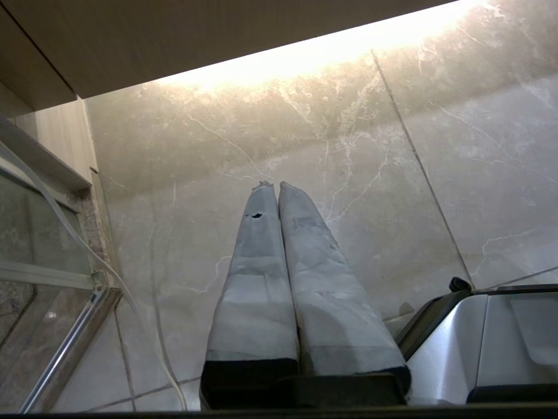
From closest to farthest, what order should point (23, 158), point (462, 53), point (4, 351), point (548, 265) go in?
point (23, 158) < point (4, 351) < point (548, 265) < point (462, 53)

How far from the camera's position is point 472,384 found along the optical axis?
1.272 ft

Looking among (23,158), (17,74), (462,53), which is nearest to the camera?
(17,74)

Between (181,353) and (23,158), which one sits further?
(181,353)

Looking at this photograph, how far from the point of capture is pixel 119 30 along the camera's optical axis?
1.284 ft

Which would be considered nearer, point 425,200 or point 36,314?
point 36,314

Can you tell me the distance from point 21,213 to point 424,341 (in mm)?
469

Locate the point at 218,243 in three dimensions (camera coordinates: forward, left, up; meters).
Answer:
(0.648, 0.106, -0.060)

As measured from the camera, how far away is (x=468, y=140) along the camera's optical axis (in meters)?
0.734

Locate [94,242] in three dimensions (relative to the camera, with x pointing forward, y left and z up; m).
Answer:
(0.576, 0.294, -0.054)

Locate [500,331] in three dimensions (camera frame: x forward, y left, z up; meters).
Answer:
(0.401, -0.223, -0.125)

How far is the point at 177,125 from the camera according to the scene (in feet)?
2.306

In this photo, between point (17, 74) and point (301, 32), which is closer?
point (17, 74)

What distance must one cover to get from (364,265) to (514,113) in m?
0.416

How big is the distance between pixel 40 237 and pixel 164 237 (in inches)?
8.82

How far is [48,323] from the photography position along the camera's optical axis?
1.749 feet

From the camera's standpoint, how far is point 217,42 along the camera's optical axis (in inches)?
17.99

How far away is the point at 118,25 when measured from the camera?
0.384m

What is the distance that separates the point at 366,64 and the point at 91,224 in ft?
1.942

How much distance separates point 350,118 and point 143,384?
58.7 cm

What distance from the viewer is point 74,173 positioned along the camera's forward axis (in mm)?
538

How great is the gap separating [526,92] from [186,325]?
0.763 m

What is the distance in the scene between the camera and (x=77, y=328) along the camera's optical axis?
21.12 inches
